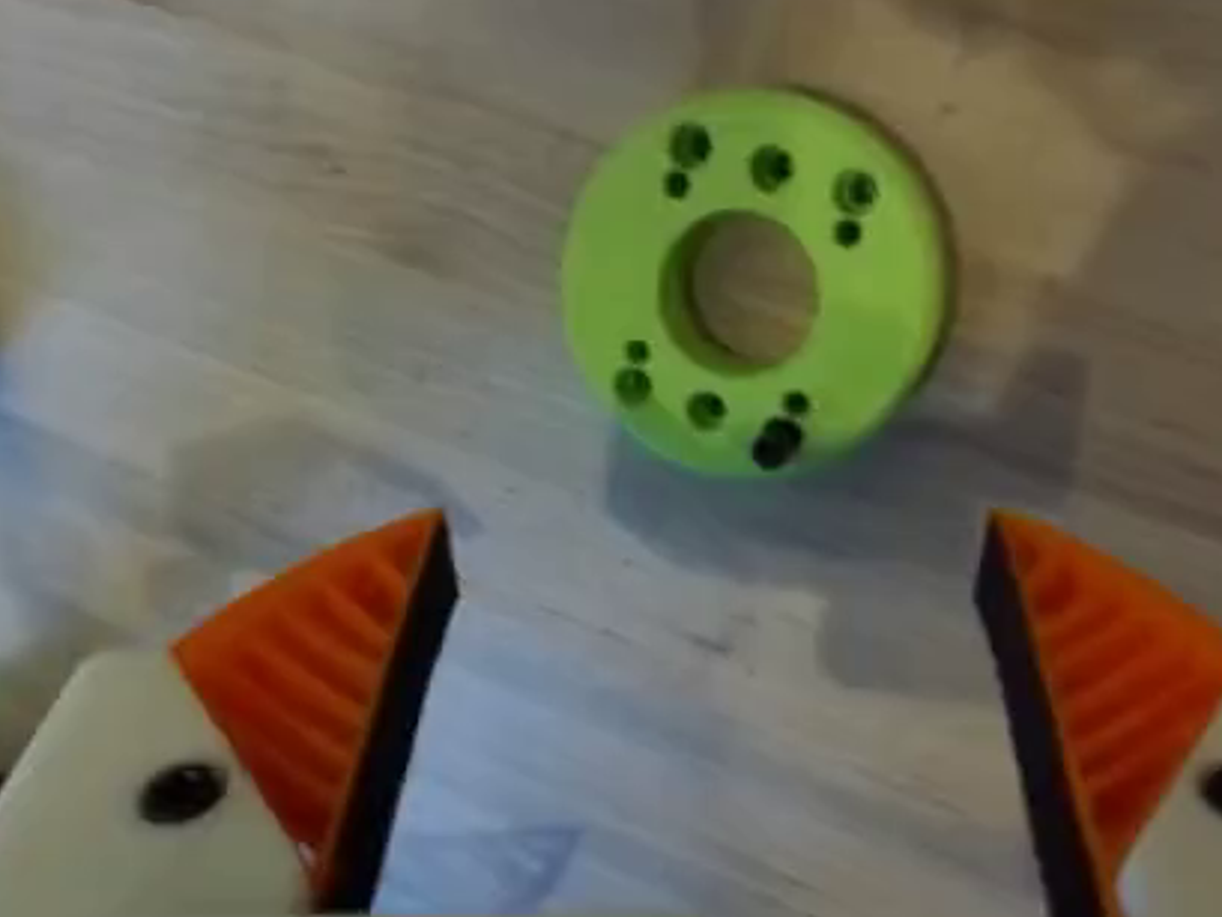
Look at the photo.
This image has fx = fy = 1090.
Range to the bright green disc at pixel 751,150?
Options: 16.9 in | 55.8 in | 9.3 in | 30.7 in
9.3 in

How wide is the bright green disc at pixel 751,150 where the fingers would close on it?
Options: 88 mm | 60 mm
88 mm

